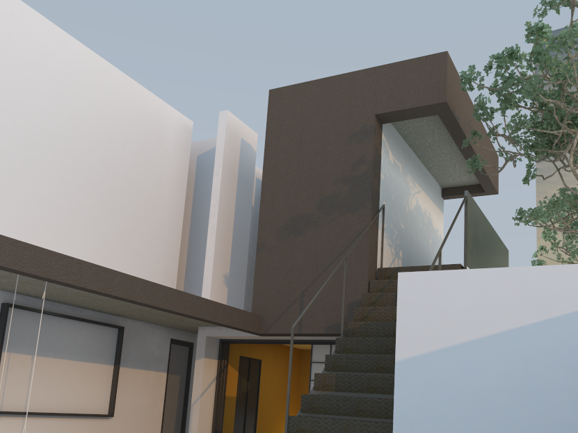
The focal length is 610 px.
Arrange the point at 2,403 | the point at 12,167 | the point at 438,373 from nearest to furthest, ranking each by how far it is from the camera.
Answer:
the point at 438,373, the point at 2,403, the point at 12,167

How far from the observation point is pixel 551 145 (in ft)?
24.1

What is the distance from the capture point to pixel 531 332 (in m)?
4.79

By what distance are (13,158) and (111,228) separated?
176 centimetres

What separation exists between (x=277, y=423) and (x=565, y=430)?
281 inches

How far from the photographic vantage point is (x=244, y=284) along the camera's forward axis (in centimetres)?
1035

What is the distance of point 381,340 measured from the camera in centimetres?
659

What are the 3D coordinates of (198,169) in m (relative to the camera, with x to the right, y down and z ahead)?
(-1.66, -0.85, 11.44)

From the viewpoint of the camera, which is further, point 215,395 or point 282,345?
point 282,345

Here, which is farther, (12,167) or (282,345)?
(282,345)

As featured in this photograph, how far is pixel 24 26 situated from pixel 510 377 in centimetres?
703

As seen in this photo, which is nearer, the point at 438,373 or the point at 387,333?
the point at 438,373

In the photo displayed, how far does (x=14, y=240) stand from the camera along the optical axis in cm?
521

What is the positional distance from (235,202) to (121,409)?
3.78 m

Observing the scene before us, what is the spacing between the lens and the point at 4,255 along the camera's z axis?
201 inches

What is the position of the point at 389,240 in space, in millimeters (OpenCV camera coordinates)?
(1443, 350, 8798)

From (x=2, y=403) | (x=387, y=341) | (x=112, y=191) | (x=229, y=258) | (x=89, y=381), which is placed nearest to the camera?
(x=387, y=341)

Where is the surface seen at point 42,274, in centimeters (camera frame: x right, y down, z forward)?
(-218, 51, 542)

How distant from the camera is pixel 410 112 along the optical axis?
8.52 meters

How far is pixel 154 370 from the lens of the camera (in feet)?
30.7

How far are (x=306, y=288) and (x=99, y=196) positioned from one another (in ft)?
10.5

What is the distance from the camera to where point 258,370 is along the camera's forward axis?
10.5 meters

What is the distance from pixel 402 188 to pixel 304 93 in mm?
2052
